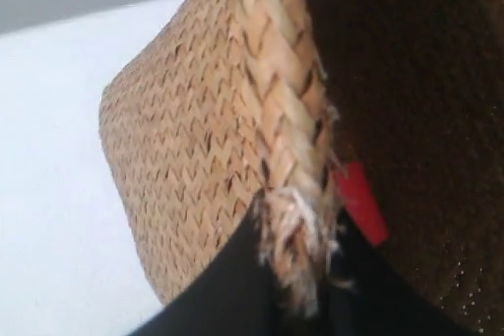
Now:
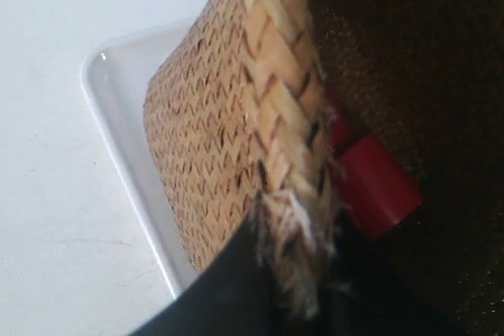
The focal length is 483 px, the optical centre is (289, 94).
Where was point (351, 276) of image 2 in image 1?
on the gripper
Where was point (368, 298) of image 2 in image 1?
on the gripper
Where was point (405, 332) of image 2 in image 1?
on the gripper
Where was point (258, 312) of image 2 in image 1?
on the gripper
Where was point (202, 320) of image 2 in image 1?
on the gripper
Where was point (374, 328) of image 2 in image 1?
on the gripper
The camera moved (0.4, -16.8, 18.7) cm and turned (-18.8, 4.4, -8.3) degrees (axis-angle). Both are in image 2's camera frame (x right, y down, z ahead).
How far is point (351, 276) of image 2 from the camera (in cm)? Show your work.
In image 1: it moves with the camera, so can't triangulate
Depth by eye ~ 7.8 cm
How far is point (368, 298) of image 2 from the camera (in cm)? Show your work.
In image 1: it moves with the camera, so can't triangulate
Depth by eye ~ 7.2 cm
